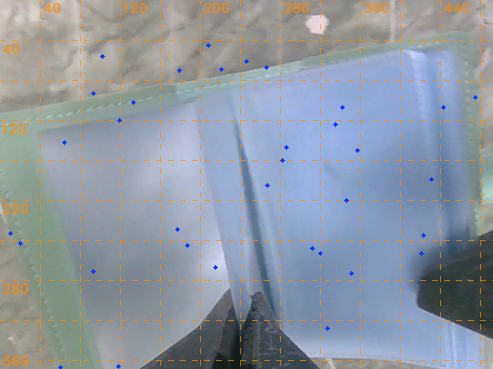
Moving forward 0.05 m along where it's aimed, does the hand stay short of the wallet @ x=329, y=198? No.
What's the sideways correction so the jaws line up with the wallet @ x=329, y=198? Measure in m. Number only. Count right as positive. 0.025
